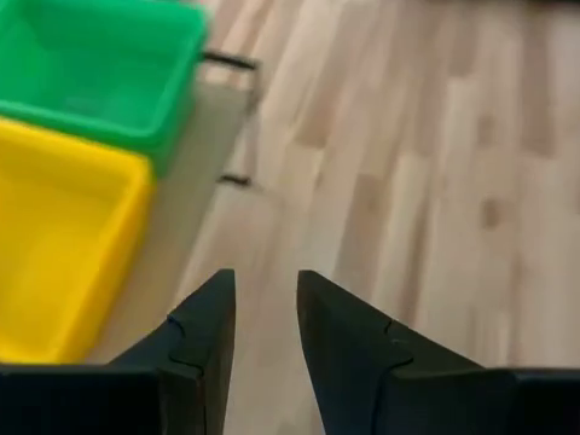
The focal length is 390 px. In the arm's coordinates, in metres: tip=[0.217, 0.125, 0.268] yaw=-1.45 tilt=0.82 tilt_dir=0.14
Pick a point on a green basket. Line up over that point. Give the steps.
Green basket: at (77, 67)
Where the gripper would land: (258, 381)
Offset right in the picture ≈ -0.145 m
Offset up in the picture ≈ 0.229 m
Picture right, in the arm's axes = (cos(yaw), sin(yaw)) = (cos(-1.45), sin(-1.45)) = (0.121, -0.993)
Picture up, in the arm's axes = (-sin(yaw), cos(yaw)) = (0.993, 0.121)
Move = offset right × picture right + offset up × picture up = -0.145 × (0.121, -0.993) + 0.229 × (0.993, 0.121) = (0.210, 0.172) m
New position = tip + move = (0.217, 0.125) + (0.210, 0.172) = (0.427, 0.297) m
Length of the move = √(0.210² + 0.172²) = 0.271 m
Lined up before moving (within 0.02 m)? 0.271 ≥ 0.02, so no
